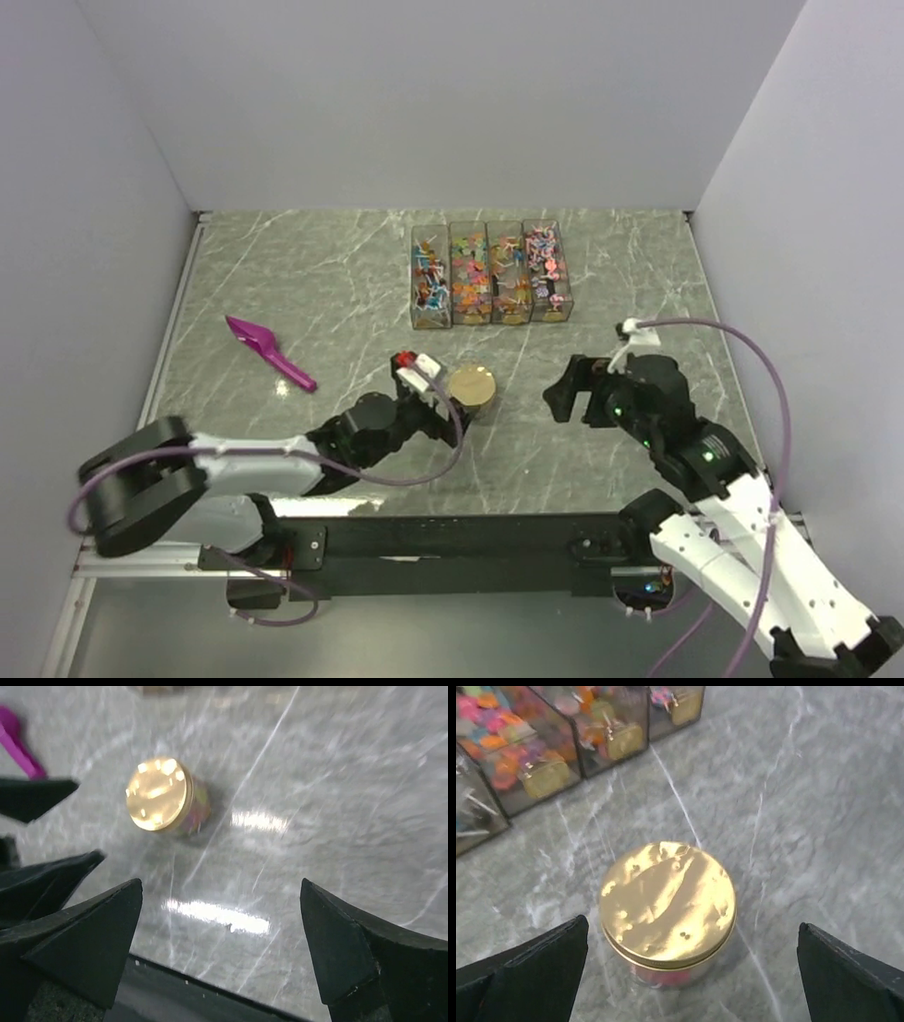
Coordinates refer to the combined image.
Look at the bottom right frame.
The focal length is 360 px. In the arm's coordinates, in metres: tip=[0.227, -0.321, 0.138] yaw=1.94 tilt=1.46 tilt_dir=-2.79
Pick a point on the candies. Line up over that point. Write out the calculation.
Candies: pixel (477, 717)
Spot straight below the gripper: (672, 1005)
Gap right in the picture ≈ -0.210 m
Gap up in the picture ≈ 0.264 m
Picture right, in the arm's axes = (cos(yaw), sin(yaw)) = (cos(1.94), sin(1.94)) = (-0.361, 0.933)
Picture up, in the arm's axes = (-sin(yaw), cos(yaw)) = (-0.933, -0.361)
Move = gap right × picture right + gap up × picture up = -0.210 × (-0.361, 0.933) + 0.264 × (-0.933, -0.361) = (-0.171, -0.291) m
Target = tip + move = (0.227, -0.321) + (-0.171, -0.291) = (0.056, -0.612) m
Length of the move = √((-0.171)² + (-0.291)²) = 0.338 m
Lined up to begin with (within 0.02 m)? 0.338 ≥ 0.02, so no
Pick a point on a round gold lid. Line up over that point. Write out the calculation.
Round gold lid: pixel (669, 904)
Spot straight below the gripper: (672, 1005)
Gap right in the picture ≈ -0.009 m
Gap up in the picture ≈ 0.041 m
Picture right, in the arm's axes = (cos(yaw), sin(yaw)) = (cos(1.94), sin(1.94)) = (-0.361, 0.933)
Picture up, in the arm's axes = (-sin(yaw), cos(yaw)) = (-0.933, -0.361)
Move = gap right × picture right + gap up × picture up = -0.009 × (-0.361, 0.933) + 0.041 × (-0.933, -0.361) = (-0.035, -0.023) m
Target = tip + move = (0.227, -0.321) + (-0.035, -0.023) = (0.192, -0.344) m
Length of the move = √((-0.035)² + (-0.023)²) = 0.042 m
Lined up to begin with (within 0.02 m)? 0.042 ≥ 0.02, so no
